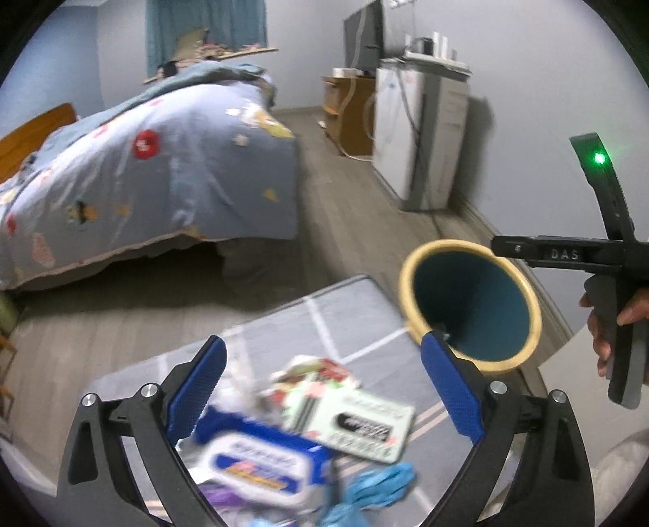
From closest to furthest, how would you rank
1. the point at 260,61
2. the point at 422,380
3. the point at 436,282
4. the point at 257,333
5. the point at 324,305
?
the point at 422,380 < the point at 257,333 < the point at 324,305 < the point at 436,282 < the point at 260,61

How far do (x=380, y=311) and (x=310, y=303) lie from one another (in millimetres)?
105

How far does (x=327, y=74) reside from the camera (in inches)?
88.72

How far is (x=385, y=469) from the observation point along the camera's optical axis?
0.19m

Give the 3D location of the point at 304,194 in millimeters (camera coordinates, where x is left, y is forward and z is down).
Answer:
(88, 1061, -319)

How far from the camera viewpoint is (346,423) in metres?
0.22

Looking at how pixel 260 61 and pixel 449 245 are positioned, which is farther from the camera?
pixel 260 61

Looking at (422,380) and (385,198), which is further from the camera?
(385,198)

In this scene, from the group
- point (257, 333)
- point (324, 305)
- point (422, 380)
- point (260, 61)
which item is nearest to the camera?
point (422, 380)

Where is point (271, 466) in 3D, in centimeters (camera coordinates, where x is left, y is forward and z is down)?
(4.7, 16.6, 17.6)

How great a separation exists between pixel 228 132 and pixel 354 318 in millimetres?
438

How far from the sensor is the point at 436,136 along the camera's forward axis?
0.74 meters

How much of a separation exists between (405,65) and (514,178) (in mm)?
532

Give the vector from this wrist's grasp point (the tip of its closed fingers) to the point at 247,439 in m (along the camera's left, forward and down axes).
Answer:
(0.074, 0.060, 0.130)

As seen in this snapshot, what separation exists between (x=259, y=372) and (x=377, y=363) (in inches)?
6.04

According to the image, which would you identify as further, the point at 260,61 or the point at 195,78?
the point at 260,61

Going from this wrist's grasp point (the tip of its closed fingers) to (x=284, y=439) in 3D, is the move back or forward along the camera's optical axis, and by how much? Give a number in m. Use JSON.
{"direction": "forward", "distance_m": 0.073}

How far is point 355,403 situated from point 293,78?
3.09m

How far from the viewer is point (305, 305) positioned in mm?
369

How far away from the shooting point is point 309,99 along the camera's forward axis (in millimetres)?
2463

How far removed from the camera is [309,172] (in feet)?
4.05

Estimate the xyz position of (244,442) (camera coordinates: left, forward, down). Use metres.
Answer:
(0.075, 0.184, 0.165)

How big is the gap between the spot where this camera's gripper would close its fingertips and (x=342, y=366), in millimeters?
195

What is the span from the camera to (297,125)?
2046 millimetres

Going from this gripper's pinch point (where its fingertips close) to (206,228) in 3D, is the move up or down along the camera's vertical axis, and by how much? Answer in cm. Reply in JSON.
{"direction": "up", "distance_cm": 12.1}

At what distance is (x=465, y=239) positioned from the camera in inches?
32.92

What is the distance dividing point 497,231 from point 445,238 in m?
0.21
